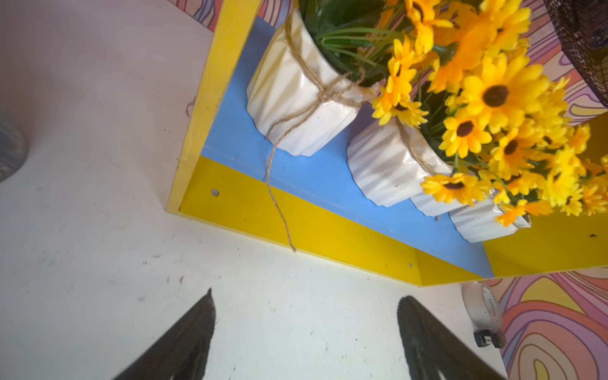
Question: To center the blue board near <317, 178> on the gripper's axis, what sideways and vertical motion is required?
Answer: right 1.2 cm and up 0.2 cm

Question: Quick sanity check: is the white ribbed sunflower pot near <281, 91> closer than 7 cm to the end effector tips?
A. Yes
B. No
Answer: B. No

Question: What advance is still needed to bring the fingertips level with the dangling twine near <328, 95>?
A. 9.2 cm
B. 34.6 cm
C. 17.9 cm
D. 4.8 cm
Answer: A. 9.2 cm

Question: How far is it, along the gripper's heading, from the fingertips to the blue board?
A. 12.4 cm
B. 2.9 cm
C. 6.0 cm
Answer: A. 12.4 cm

Question: The dangling twine near <328, 95>, left of the hand or right of it?
A. left
B. right
Answer: B. right

Question: What's the image-vertical offset of the dangling twine near <328, 95> from the gripper's line in the wrist camera?
A. up 7.5 cm
B. down 7.5 cm
Answer: A. up 7.5 cm

